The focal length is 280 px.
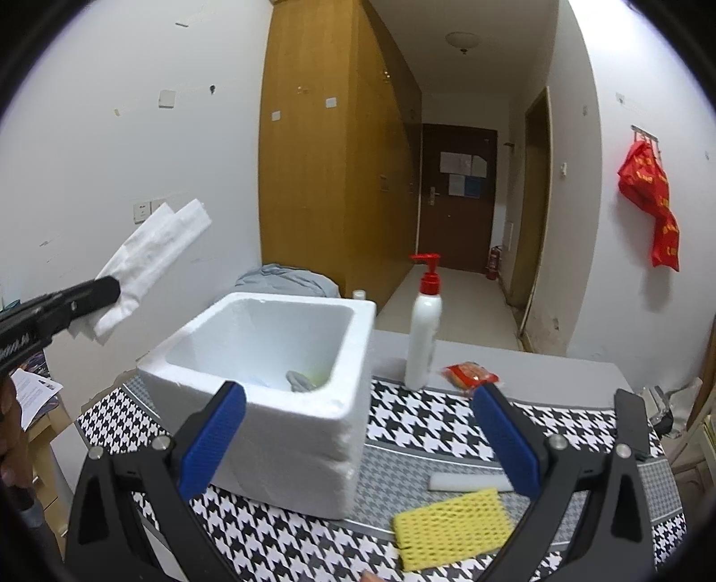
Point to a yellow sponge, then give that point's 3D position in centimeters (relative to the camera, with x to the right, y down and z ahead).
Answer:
[452, 528], at (8.6, 20.6, 17.8)

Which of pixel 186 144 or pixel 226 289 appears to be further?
pixel 226 289

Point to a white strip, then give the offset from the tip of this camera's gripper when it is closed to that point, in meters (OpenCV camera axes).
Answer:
(470, 482), offset (0.118, 0.153, 0.101)

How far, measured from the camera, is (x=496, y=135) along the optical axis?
280.9 cm

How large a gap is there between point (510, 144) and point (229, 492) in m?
3.746

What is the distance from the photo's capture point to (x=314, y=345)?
0.304 meters

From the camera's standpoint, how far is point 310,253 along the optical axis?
1.555 metres

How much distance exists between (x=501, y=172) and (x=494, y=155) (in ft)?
0.826

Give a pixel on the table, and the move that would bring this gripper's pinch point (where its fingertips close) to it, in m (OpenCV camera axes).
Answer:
(448, 425), offset (0.118, 0.125, 0.197)

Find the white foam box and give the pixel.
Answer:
[278, 385]

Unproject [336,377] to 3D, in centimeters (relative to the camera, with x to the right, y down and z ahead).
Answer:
(-1.4, 4.8, 17.5)

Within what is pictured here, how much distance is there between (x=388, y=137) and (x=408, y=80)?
3.883ft

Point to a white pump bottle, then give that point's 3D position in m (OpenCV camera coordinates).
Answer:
[425,331], at (0.089, 0.036, 0.355)

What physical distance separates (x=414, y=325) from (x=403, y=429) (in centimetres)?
13.8

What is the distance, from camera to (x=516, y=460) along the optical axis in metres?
0.066

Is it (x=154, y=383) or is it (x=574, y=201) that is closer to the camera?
(x=154, y=383)

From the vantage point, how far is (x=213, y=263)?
4.261ft

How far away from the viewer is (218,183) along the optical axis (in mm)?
1201

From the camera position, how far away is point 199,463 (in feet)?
0.210

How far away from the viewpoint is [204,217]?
0.162 meters

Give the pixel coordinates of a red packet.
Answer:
(470, 374)

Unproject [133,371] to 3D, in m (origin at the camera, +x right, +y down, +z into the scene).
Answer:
(-0.990, 0.293, 0.877)
